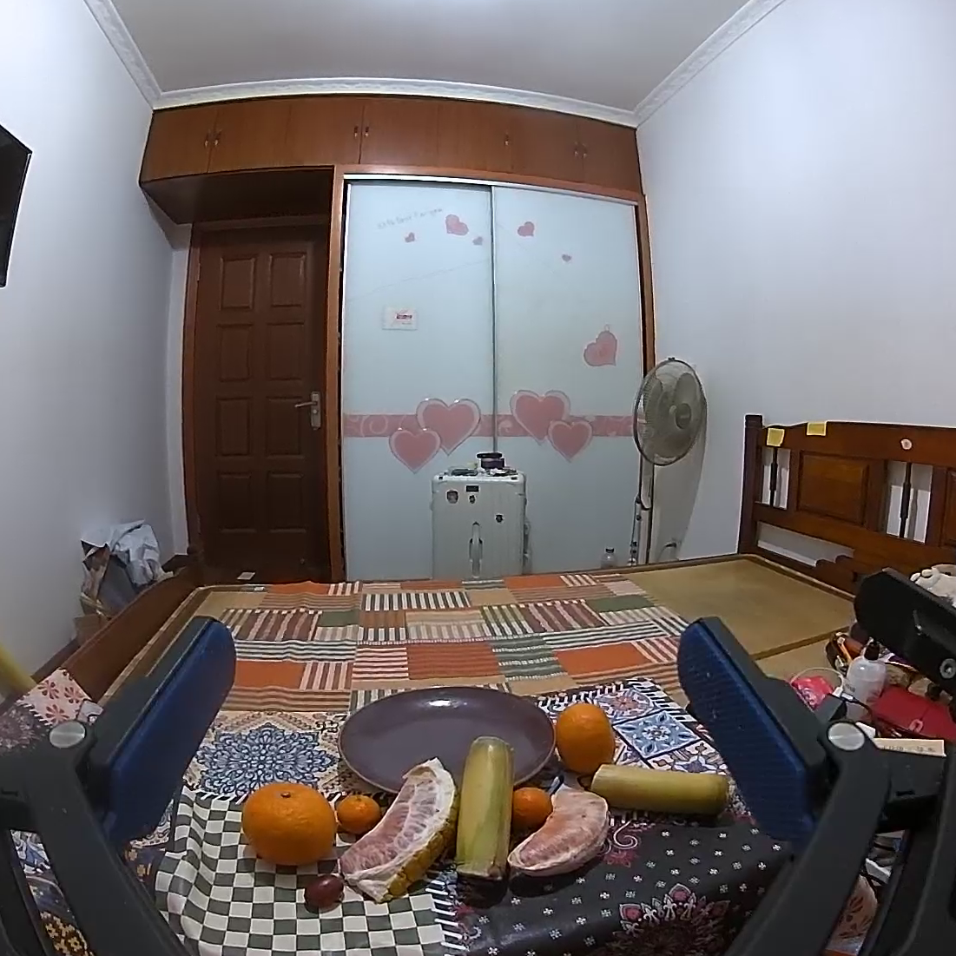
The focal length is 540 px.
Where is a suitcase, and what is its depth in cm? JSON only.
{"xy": [479, 522], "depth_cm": 202.3}
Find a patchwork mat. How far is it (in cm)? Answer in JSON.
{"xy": [458, 630], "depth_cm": 119.0}
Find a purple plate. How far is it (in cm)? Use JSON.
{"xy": [405, 730], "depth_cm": 46.3}
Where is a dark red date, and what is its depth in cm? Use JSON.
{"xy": [323, 891], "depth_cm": 24.6}
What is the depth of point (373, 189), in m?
2.211
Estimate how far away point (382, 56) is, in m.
1.893
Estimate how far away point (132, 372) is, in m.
2.193
